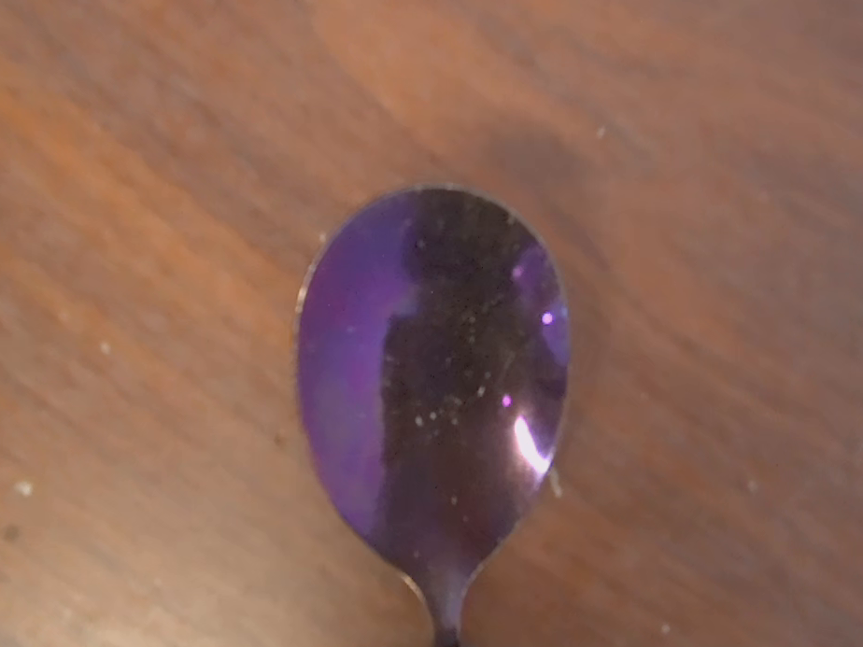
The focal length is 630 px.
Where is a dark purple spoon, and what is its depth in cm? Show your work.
Location: (434, 310)
Opposite edges: (302, 415), (561, 415)
Size in the image = 561 - 302 = 259 px
Real size ≈ 3.8 cm
Depth = focal length * real size / size in the image = 630 * 3.8 / 259 = 9.2 cm
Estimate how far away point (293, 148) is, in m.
0.101
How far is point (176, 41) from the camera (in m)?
0.102
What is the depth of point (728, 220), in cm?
10.0
